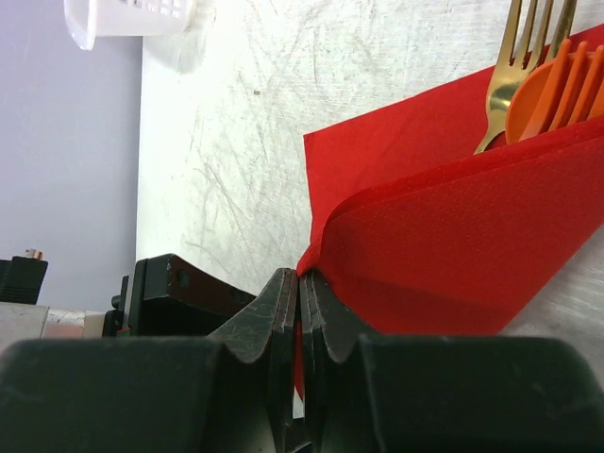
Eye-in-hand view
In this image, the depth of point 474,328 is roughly 14.5 centimeters.
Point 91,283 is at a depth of 69.3 centimeters.
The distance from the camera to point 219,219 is 37.7 centimeters.
